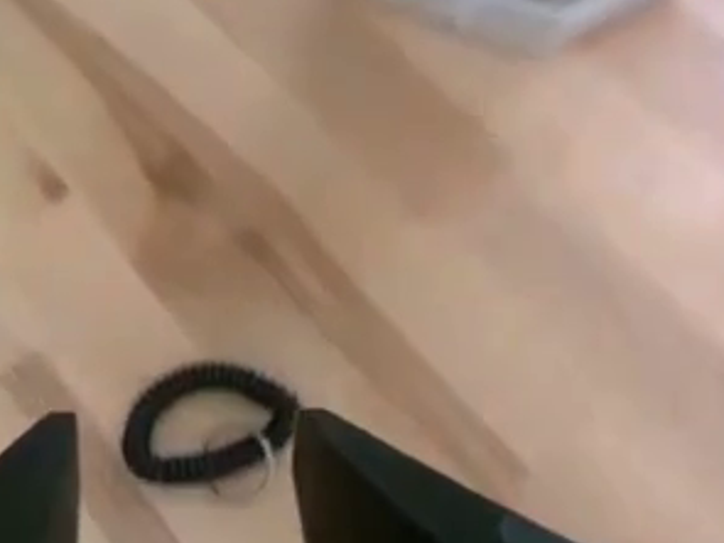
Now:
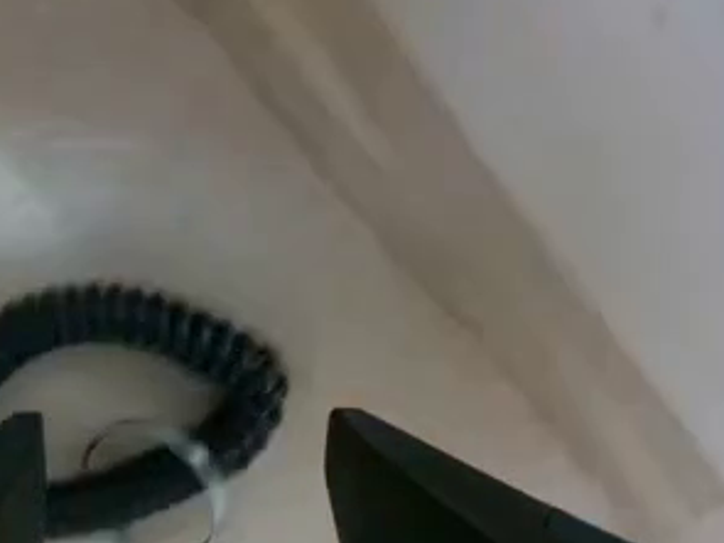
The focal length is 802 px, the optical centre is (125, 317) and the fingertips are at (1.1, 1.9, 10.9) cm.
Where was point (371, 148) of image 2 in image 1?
[333, 310]
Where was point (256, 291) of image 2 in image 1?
[280, 365]
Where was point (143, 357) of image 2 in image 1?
[228, 399]
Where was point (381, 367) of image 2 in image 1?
[339, 398]
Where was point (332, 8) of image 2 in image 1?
[316, 259]
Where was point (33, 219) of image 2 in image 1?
[182, 340]
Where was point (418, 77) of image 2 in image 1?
[353, 284]
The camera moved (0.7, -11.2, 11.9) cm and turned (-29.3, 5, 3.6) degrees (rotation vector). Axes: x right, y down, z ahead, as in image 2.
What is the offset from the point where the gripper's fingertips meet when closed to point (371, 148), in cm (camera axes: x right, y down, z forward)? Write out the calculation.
Match in image 1: (333, 310)
Lens distortion: small
With the camera's turn undone = (333, 310) rotated by (29.3, -5, -3.6) degrees = (269, -151)
Disparity in y = -151 − 148 = -299 px
Pixels from centre = -151 − 317 = -468 px
Depth = (focal length × move down − pixels from centre × move ahead) / disparity = (802 × (-11.2) − (-468) × 11.9) / (-299) = (-8982.4 − (-5569.2)) / (-299) = -3413.2 / (-299) = 11.4 cm
Right of the camera = (x − centre x) × depth / focal length = (371 − 125) × 11.4 / 802 = 3.5 cm
Down from the camera = (y − centre y) × depth / focal length = (148 − 317) × 11.4 / 802 = -2.4 cm
From the fingertips = (right, down, depth) − fingertips = (3.5, -2.4, 11.4) − (1.1, 1.9, 10.9) = (2.4, -4.3, 0.5) cm
Between the fingers? no
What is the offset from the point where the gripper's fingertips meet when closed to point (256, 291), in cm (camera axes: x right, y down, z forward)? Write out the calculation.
Match in image 1: (280, 365)
Lens distortion: small
With the camera's turn undone = (280, 365) rotated by (29.3, -5, -3.6) degrees = (209, -79)
Disparity in y = -79 − 291 = -370 px
Pixels from centre = -79 − 317 = -396 px
Depth = (focal length × move down − pixels from centre × move ahead) / disparity = (802 × (-11.2) − (-396) × 11.9) / (-370) = (-8982.4 − (-4712.4)) / (-370) = -4270 / (-370) = 11.5 cm
Right of the camera = (x − centre x) × depth / focal length = (256 − 125) × 11.5 / 802 = 1.9 cm
Down from the camera = (y − centre y) × depth / focal length = (291 − 317) × 11.5 / 802 = -0.4 cm
From the fingertips = (right, down, depth) − fingertips = (1.9, -0.4, 11.5) − (1.1, 1.9, 10.9) = (0.8, -2.3, 0.6) cm
Between the fingers? no
